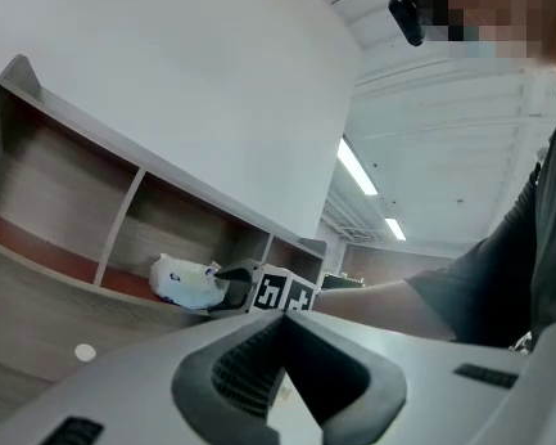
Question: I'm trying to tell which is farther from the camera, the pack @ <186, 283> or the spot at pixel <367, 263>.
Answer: The spot at pixel <367, 263>

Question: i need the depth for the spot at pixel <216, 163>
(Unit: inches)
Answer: 19.7in

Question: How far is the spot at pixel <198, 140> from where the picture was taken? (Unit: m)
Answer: 0.460m

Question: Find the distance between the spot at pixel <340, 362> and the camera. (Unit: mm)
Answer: 65mm

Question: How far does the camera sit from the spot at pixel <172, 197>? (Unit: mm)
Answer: 430mm

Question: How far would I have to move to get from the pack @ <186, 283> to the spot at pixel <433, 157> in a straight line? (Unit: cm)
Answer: 290.3cm

